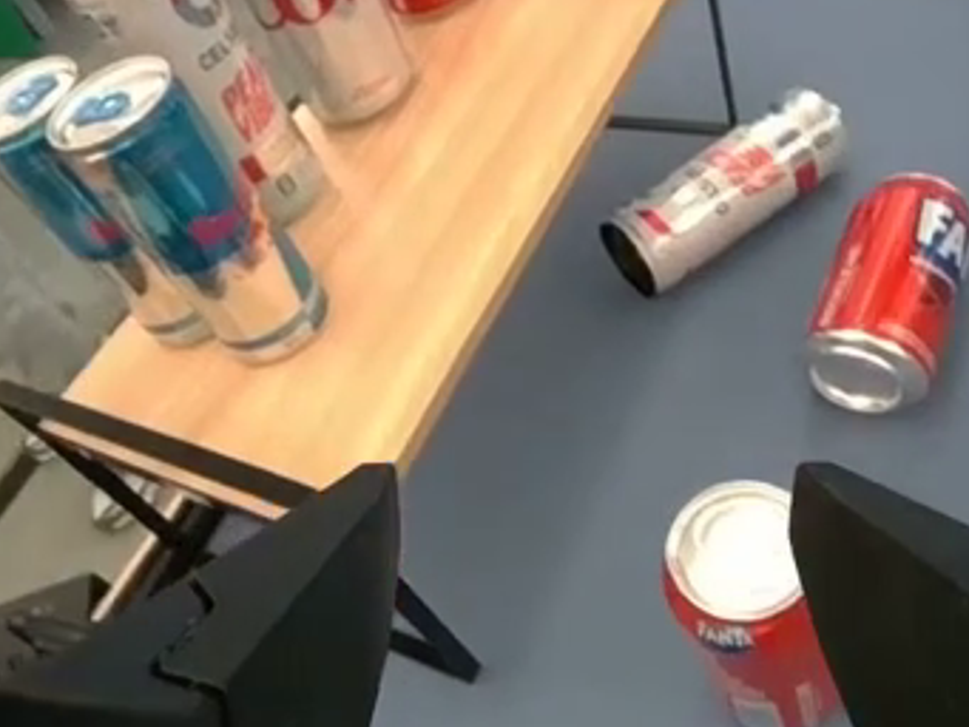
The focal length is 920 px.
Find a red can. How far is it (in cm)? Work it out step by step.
Position in the image: (907, 239)
Endpoints: (852, 409), (928, 177)
Size in pixels = √((928 - 852)² + (409 - 177)²) = 244 px
Actual size ≈ 12.4 cm
Depth = focal length × actual size / size in pixels = 920 × 12.4 / 244 = 46.8 cm
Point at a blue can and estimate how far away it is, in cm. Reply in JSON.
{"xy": [132, 134], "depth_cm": 29.6}
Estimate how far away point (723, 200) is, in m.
0.53
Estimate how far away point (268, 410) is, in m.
0.37
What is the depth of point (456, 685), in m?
0.43
